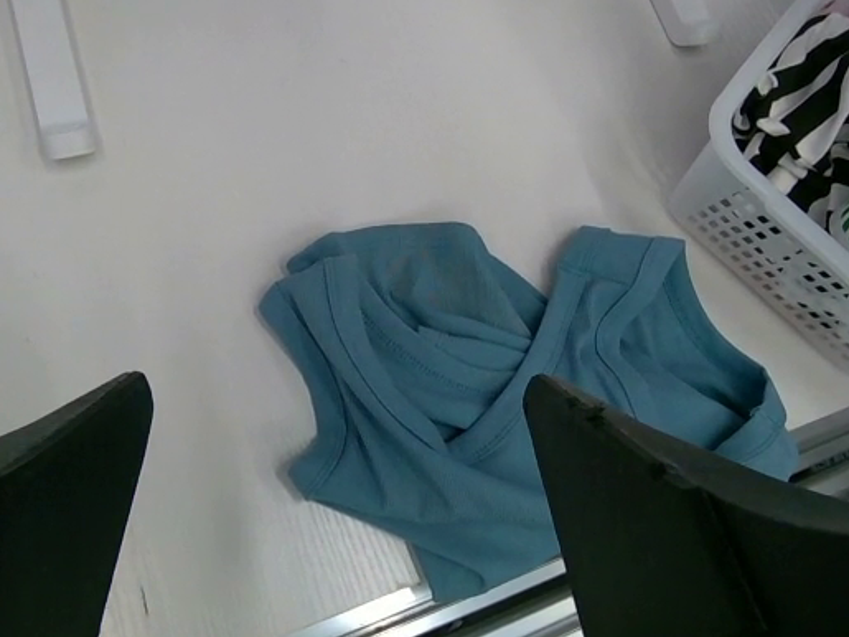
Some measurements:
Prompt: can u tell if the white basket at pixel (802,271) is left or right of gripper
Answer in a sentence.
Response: Aligning the TCP with the white basket at pixel (802,271) requires a shift to the right.

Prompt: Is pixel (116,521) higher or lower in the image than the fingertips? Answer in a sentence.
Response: Pixel (116,521) is lower in the image.

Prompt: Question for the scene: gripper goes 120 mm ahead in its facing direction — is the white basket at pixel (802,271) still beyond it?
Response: yes

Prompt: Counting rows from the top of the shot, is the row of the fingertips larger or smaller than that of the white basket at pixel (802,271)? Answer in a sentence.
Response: The row number is larger for the fingertips.

